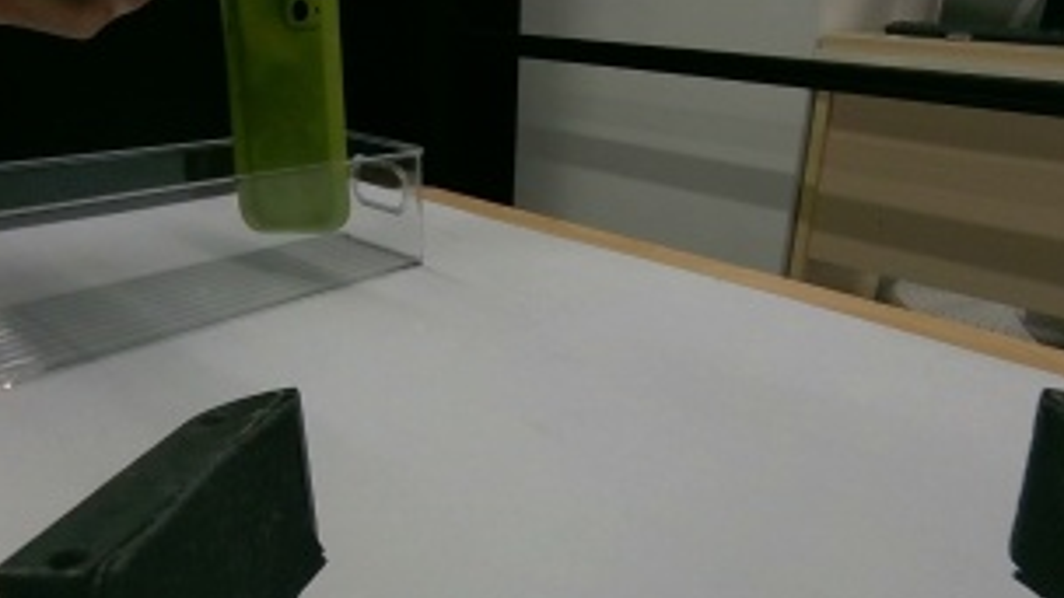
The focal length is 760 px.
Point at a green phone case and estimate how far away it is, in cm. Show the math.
Position in the image: (281, 47)
Edges: (233, 98), (341, 88)
Size in the image = √((341 - 233)² + (98 - 88)²) = 108 px
Physical size ≈ 6.3 cm
Distance = focal length · physical size / size in the image = 760 · 6.3 / 108 = 44.3 cm
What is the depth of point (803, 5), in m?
1.37
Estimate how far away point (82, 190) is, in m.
0.40
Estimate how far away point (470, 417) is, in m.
0.32
